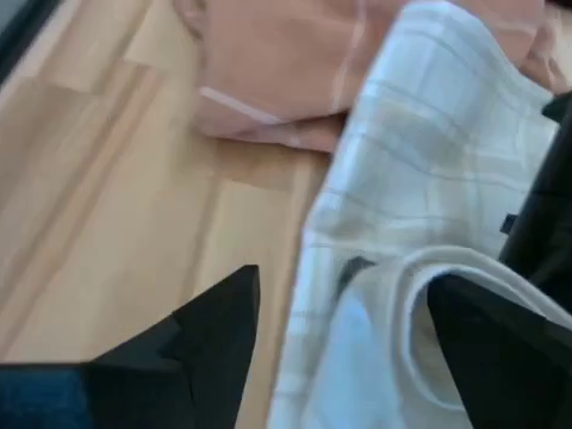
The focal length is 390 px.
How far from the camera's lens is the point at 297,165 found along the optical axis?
25.7 cm

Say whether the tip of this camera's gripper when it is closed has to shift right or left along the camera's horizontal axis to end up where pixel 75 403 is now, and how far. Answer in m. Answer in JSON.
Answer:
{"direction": "left", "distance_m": 0.037}

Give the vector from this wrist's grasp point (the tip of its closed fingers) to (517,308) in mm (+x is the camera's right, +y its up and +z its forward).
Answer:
(32, -1, -30)

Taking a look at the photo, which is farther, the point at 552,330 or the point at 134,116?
the point at 134,116

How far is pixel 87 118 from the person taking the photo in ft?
0.791

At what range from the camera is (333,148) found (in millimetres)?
264

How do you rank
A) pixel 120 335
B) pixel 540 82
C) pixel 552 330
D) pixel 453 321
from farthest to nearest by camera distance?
pixel 540 82 > pixel 120 335 > pixel 453 321 > pixel 552 330

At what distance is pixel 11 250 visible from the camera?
0.652ft

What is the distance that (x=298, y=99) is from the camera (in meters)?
0.269

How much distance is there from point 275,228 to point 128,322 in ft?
0.304

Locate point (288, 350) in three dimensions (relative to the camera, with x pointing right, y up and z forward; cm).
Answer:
(0.2, -6.9, 19.6)

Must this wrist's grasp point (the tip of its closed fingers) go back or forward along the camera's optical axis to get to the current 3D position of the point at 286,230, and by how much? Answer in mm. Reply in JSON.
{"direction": "forward", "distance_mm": 124}

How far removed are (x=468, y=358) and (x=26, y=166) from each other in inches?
9.28

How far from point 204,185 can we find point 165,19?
0.145m

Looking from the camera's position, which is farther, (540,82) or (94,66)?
(540,82)

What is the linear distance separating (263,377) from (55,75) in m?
0.222

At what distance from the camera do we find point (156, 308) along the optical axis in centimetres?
19.9

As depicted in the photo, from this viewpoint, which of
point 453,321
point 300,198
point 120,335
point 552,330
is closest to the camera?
point 552,330

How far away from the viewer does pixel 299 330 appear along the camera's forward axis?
0.653 feet

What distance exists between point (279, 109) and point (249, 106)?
0.020m

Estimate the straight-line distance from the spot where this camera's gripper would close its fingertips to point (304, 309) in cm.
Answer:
10.1

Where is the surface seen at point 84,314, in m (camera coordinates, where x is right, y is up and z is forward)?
(-0.097, -0.048, 0.192)

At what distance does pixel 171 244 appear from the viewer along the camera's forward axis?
0.214 meters

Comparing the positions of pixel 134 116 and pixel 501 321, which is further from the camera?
pixel 134 116

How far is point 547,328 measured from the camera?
6.9 cm

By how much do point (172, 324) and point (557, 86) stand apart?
435mm

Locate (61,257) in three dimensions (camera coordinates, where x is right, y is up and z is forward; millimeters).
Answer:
(-113, -22, 202)
